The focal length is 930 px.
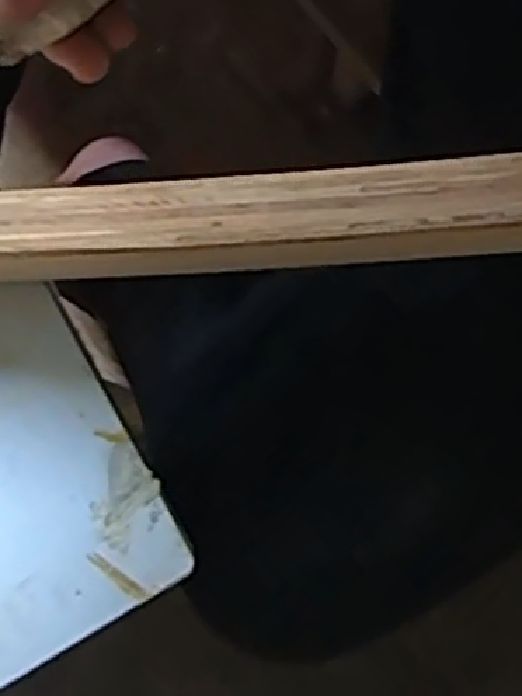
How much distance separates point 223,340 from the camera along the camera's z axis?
0.46 metres

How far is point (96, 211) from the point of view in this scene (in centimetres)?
32.4

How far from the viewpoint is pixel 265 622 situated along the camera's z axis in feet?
1.21

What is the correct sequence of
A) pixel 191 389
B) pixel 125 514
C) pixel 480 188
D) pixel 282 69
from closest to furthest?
pixel 480 188
pixel 125 514
pixel 191 389
pixel 282 69

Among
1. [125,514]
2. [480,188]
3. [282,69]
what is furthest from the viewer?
[282,69]

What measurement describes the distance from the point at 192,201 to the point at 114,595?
0.493 feet

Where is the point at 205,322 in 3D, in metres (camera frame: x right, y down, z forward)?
(-0.028, -0.014, 0.477)

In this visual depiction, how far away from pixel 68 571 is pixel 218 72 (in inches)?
34.79

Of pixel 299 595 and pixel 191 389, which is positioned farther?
pixel 191 389

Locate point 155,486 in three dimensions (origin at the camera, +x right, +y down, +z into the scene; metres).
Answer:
(-0.040, 0.052, 0.361)

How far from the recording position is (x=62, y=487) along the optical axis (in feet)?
1.18

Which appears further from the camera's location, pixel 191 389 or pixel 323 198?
pixel 191 389

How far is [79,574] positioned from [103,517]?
0.073 feet

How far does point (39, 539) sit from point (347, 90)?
2.814 ft

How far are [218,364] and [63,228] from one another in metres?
0.14

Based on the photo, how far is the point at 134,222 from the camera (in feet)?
1.05

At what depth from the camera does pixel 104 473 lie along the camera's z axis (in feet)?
1.18

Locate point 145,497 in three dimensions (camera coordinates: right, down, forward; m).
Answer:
(-0.043, 0.056, 0.360)

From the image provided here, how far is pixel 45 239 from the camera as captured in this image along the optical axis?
0.32 metres

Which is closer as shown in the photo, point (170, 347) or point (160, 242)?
point (160, 242)

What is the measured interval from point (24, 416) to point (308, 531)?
120 millimetres

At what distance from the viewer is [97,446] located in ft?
1.18

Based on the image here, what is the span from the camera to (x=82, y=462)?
1.183 ft
